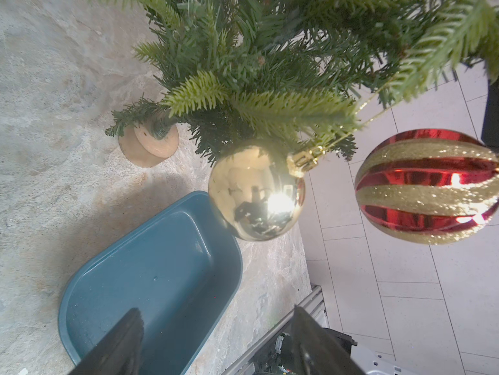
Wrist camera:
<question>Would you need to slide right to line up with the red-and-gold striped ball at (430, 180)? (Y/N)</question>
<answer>Y.</answer>
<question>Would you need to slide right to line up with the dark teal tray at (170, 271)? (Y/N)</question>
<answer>N.</answer>
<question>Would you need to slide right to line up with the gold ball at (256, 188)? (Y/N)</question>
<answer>Y.</answer>
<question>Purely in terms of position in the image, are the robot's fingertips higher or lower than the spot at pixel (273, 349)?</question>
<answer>Higher.</answer>
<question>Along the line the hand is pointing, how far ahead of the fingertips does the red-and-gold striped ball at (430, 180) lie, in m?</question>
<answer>0.061 metres.</answer>
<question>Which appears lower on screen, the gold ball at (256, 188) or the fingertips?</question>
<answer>The fingertips.</answer>
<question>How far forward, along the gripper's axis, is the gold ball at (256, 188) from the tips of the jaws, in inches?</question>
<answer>1.5 inches.</answer>
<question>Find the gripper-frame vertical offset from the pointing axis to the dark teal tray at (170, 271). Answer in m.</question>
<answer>Down by 0.165 metres.</answer>
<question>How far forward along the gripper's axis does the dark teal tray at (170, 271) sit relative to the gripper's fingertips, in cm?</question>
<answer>18.3 centimetres.</answer>
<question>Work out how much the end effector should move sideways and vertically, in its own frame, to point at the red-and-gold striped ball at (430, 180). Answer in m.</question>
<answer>Right by 0.133 metres, up by 0.033 metres.</answer>
